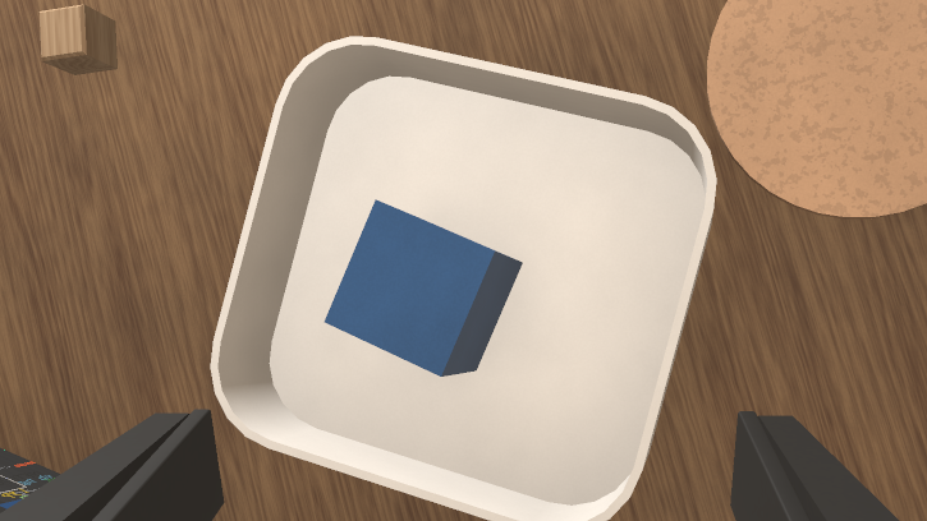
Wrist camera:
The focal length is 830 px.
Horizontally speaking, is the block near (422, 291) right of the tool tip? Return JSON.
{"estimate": false}

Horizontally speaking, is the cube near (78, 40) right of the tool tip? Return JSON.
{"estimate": false}

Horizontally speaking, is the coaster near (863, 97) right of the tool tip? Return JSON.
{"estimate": true}

